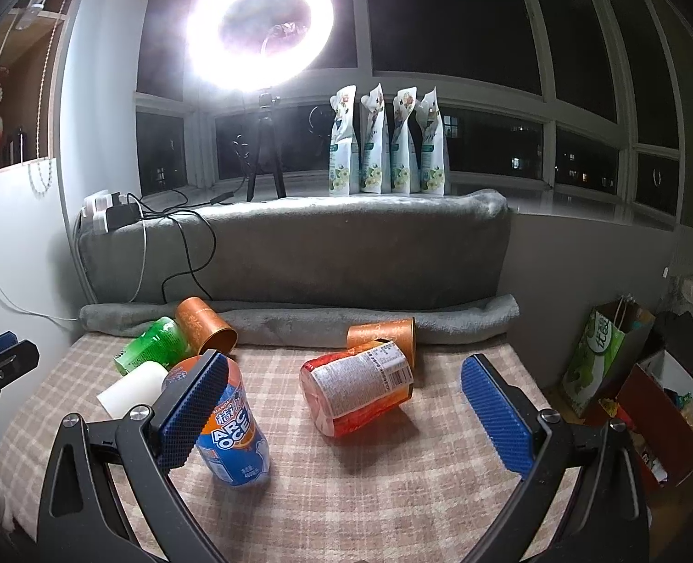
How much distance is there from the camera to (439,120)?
0.472 m

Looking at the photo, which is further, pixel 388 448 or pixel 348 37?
pixel 348 37

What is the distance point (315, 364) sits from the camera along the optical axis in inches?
10.33

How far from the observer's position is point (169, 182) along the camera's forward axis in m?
0.928

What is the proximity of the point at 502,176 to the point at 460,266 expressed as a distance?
95.8 cm

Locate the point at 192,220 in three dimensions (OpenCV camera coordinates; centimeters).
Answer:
(-24.5, -9.7, 39.6)

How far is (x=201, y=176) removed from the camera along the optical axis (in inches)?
41.19

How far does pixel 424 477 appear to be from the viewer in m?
0.215

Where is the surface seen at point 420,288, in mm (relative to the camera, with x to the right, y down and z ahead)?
(116, 11, 436)

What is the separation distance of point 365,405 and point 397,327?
12.2 cm

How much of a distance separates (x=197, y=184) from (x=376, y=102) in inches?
35.56

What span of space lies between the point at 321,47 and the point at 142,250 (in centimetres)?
48.0

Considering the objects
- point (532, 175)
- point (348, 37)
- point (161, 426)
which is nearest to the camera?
point (161, 426)

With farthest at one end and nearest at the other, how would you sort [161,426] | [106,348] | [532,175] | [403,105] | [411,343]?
1. [532,175]
2. [403,105]
3. [106,348]
4. [411,343]
5. [161,426]

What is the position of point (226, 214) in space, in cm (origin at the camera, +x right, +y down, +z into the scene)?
(-18.4, -10.2, 39.8)

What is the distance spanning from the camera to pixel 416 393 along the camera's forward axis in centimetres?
32.2

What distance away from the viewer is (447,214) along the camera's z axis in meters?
0.386

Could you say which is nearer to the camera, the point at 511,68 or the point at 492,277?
the point at 492,277

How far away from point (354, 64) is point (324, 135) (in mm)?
336

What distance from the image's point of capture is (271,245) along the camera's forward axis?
1.344ft

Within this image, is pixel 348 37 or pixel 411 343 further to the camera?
pixel 348 37

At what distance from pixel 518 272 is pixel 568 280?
14.0 cm

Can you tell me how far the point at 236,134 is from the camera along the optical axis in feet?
3.412
